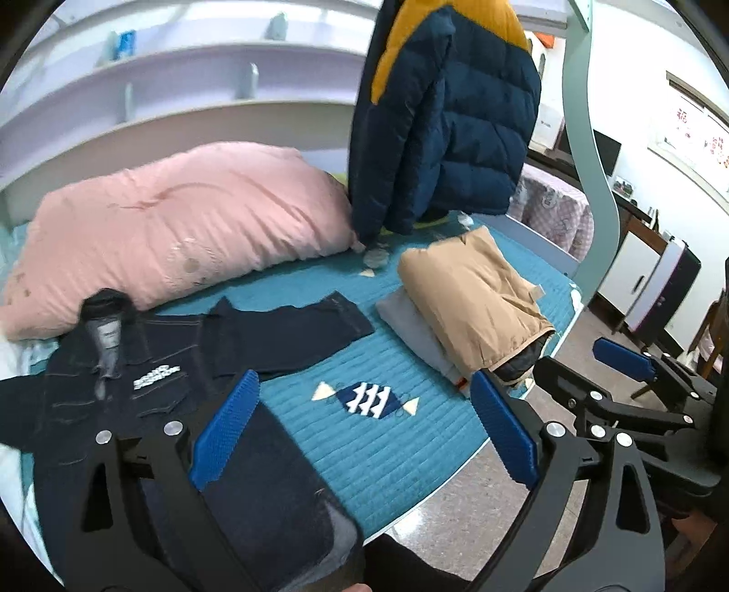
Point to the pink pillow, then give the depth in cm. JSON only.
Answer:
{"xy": [172, 227], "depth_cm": 44.3}

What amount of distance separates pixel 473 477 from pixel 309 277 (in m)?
0.789

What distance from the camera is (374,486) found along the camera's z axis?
1.006 feet

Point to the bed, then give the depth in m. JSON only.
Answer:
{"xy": [387, 446], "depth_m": 0.356}

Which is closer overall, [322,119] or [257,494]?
[257,494]

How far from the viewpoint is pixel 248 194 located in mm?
517

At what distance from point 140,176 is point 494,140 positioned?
3.165 feet

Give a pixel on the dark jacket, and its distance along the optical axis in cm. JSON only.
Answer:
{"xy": [150, 386], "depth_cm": 34.5}

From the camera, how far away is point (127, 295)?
39.7 cm

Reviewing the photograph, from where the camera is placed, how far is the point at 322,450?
0.341 metres

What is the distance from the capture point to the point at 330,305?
0.561 m

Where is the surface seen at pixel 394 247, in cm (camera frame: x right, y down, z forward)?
(8.6, -13.4, 80.1)

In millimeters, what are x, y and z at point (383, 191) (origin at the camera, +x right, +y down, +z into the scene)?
(38, -204, 530)

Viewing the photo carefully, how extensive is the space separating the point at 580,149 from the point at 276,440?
108.5 centimetres

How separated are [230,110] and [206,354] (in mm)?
849

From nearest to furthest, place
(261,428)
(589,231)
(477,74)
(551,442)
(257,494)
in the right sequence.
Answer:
(551,442) → (257,494) → (261,428) → (477,74) → (589,231)

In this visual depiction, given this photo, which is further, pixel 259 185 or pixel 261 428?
pixel 259 185

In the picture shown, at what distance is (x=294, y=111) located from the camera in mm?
905

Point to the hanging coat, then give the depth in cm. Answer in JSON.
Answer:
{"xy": [455, 127], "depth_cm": 54.1}

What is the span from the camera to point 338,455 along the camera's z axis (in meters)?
0.337

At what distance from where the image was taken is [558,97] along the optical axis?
1436mm
